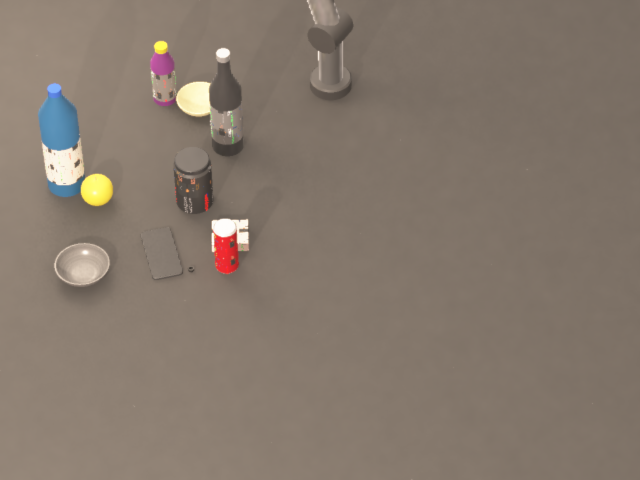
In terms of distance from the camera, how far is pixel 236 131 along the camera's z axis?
5398 mm

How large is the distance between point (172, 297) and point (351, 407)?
50.5 cm

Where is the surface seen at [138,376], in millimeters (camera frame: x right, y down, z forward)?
(-394, 296, 5014)

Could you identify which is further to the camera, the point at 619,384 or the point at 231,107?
the point at 231,107

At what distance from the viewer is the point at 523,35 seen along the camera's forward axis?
225.00 inches

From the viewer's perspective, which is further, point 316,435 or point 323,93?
point 323,93

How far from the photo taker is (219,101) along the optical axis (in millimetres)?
5315

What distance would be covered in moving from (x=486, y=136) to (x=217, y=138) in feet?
2.100

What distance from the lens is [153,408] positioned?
4956mm

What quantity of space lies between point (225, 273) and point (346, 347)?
34.4 centimetres

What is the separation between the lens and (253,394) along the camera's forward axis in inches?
196.03

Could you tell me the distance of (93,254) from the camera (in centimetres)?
522.8

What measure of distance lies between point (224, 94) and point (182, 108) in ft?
0.773

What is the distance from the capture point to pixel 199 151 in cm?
526.0

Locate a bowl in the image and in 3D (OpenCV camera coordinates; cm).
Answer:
(82, 264), at (-53.7, 5.5, 522.4)

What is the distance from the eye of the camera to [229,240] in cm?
512.1

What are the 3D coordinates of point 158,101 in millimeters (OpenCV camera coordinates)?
(-389, -333, 5555)

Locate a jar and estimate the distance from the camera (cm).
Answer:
(193, 180), 523.6 cm

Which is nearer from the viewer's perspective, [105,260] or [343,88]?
[105,260]
